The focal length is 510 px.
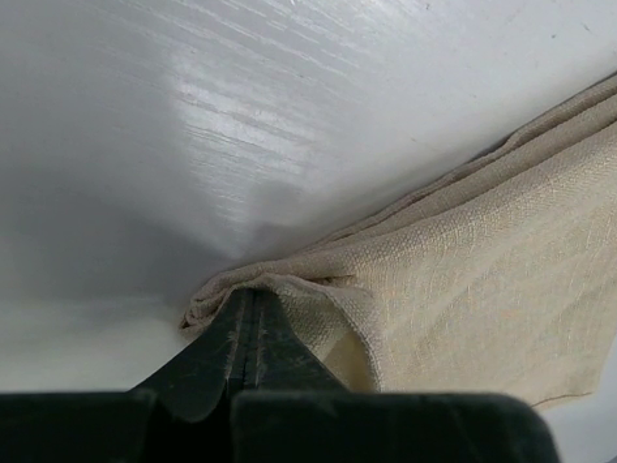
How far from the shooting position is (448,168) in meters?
0.160

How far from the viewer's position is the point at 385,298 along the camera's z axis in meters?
0.174

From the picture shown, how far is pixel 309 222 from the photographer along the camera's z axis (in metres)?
0.148

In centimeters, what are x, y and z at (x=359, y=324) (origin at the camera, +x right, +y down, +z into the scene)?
(1.5, 2.8, 15.3)

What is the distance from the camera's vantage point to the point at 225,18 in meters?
0.101

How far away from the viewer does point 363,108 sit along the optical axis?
0.131m

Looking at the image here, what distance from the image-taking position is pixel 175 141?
0.370ft

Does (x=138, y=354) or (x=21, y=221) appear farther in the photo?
(x=138, y=354)

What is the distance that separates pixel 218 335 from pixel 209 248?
1.53 inches

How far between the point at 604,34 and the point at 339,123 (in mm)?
85

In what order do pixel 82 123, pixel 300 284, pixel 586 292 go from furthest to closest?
1. pixel 586 292
2. pixel 300 284
3. pixel 82 123

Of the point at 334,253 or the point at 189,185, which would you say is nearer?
the point at 189,185

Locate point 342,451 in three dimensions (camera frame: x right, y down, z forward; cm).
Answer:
(0.2, 1.4, 3.1)

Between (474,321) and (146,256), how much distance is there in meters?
0.149

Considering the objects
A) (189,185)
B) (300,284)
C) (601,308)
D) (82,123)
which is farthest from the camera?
(601,308)

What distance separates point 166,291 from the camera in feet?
0.462

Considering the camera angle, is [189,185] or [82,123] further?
[189,185]

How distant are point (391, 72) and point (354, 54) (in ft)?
0.043

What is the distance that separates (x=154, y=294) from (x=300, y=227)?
1.78 inches

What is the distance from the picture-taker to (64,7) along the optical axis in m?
0.087

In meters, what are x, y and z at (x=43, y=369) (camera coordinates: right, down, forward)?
(-0.075, 0.039, 0.139)

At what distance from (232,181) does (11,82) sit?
5.3 centimetres

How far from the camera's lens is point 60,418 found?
32 millimetres
